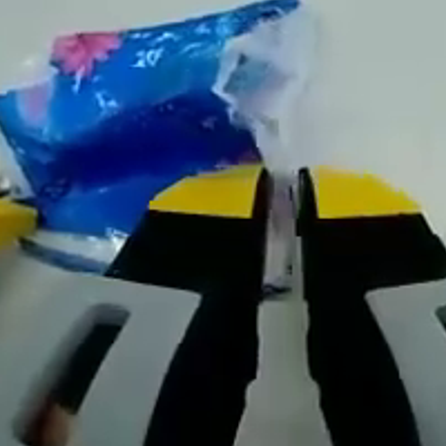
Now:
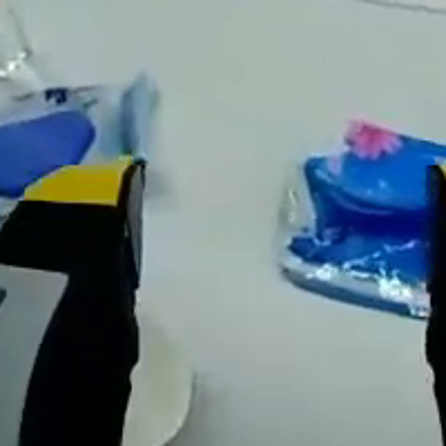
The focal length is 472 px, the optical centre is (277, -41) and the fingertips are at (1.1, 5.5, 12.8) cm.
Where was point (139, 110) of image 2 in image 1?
out of view
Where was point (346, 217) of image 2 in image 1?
[65, 163]
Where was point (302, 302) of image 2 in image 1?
[45, 278]
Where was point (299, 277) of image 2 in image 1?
[37, 248]
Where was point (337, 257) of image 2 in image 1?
[62, 219]
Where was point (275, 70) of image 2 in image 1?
[40, 19]
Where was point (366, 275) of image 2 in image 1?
[96, 238]
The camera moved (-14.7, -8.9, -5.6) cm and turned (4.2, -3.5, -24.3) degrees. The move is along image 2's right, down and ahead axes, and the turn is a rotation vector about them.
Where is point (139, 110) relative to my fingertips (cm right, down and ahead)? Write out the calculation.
In image 1: out of view, so can't triangulate
Depth: about 30.5 cm
Right of the camera: about -9.6 cm
Down from the camera: about 10.5 cm
From the fingertips = (right, down, depth) - fingertips = (-9.6, 10.5, 30.5) - (1.1, 5.5, 12.8) = (-10.7, 5.0, 17.7) cm
Between the fingers? no
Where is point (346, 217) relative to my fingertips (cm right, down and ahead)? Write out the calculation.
In image 1: (65, 163)
Lens distortion: too large to triangulate
Depth: about 21.6 cm
Right of the camera: about 3.6 cm
Down from the camera: about 13.4 cm
From the fingertips = (right, down, depth) - fingertips = (3.6, 13.4, 21.6) - (1.1, 5.5, 12.8) = (2.5, 7.9, 8.8) cm
Between the fingers? no
